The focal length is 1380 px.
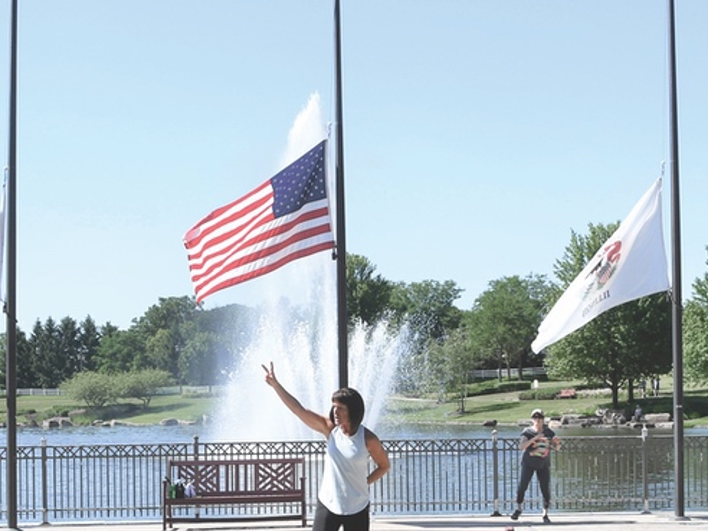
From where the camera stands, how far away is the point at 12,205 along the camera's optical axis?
1907cm

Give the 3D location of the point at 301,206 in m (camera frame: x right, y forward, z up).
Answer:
(-0.71, 18.64, 0.80)

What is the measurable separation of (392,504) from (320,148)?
5955mm

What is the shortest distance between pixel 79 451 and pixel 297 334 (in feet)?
57.6

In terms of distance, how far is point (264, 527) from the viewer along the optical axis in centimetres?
1883

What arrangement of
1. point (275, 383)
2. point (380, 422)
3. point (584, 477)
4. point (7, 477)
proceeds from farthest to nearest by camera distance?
point (380, 422) → point (584, 477) → point (7, 477) → point (275, 383)

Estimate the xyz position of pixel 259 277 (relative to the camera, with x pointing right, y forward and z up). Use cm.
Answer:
(-127, 1852, -16)

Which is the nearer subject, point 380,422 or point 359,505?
point 359,505

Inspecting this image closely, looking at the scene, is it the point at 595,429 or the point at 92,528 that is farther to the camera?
the point at 595,429

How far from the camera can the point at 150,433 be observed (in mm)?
67971

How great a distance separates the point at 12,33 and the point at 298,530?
792 centimetres

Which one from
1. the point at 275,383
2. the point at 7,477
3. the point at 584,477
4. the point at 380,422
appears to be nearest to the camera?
the point at 275,383

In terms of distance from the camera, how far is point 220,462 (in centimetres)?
1873

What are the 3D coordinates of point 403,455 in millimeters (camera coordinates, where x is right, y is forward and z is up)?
(752, 21109, -2900)

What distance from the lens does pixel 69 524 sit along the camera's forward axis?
19692 millimetres

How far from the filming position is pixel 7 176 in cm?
1905

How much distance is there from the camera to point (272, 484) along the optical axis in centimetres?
1894

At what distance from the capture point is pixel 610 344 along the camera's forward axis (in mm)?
74212

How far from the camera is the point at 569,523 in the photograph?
63.0 feet

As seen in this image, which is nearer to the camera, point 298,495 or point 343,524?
point 343,524

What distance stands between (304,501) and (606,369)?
5743cm

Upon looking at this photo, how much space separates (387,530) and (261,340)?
22.4 metres

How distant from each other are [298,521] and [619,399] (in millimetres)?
63076
